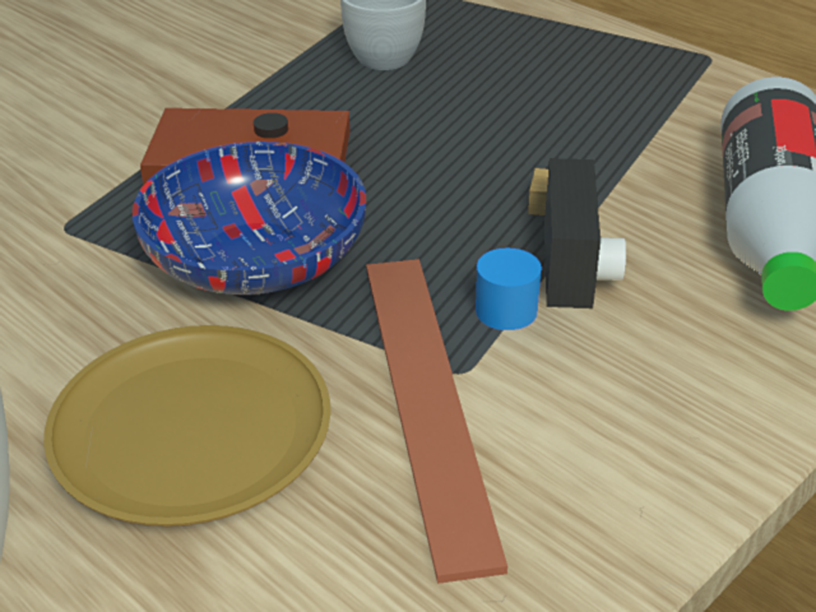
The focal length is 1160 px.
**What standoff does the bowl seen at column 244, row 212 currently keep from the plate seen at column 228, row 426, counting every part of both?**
0.7 inches.

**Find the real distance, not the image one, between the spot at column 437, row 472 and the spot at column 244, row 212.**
9.7 inches.

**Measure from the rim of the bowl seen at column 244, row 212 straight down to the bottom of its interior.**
1.5 inches.

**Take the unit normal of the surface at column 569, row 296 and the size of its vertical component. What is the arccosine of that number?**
90 deg.

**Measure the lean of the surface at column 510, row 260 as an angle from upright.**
90 deg.

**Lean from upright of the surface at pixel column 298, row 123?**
90 deg.

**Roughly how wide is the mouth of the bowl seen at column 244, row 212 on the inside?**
5.0 inches.

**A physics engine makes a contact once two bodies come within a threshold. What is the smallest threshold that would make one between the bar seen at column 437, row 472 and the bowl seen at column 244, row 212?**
0.6 inches.

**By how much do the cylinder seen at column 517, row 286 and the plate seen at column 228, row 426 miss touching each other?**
4.0 inches.

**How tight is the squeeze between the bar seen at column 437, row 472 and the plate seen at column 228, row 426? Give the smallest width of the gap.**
1.4 inches.

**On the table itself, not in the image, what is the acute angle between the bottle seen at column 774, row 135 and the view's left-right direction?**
80 deg.

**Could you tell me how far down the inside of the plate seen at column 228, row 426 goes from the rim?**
0.3 inches.

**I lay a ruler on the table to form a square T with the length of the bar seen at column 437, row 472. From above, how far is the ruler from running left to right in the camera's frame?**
9 deg.

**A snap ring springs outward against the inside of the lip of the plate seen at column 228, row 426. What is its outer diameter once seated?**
5.2 inches.

